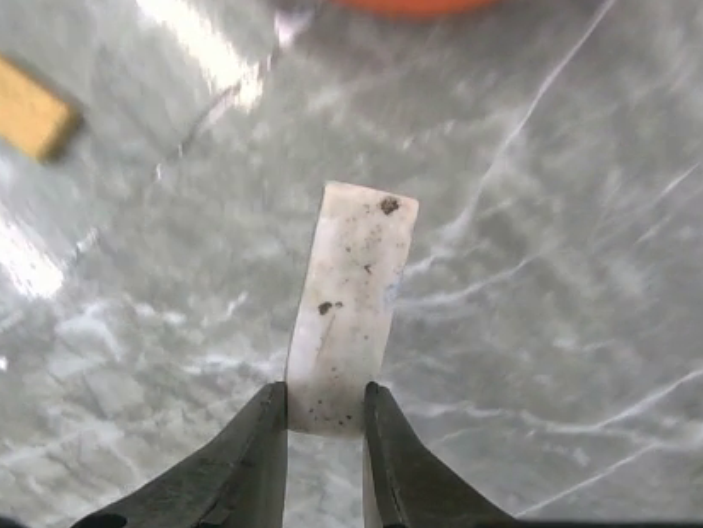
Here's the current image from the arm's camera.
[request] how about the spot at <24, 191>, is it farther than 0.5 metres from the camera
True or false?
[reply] false
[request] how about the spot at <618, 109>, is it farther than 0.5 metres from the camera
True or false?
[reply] false
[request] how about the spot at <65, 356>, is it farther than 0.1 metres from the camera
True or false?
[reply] true
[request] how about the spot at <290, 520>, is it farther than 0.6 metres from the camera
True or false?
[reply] false
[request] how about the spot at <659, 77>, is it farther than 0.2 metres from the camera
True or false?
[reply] true
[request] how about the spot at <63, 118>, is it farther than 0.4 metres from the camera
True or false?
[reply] false
